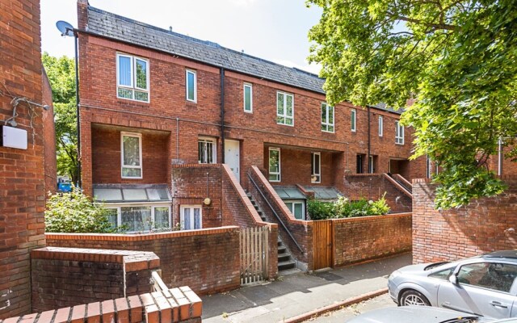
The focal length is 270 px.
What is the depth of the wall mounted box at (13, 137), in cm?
340.9
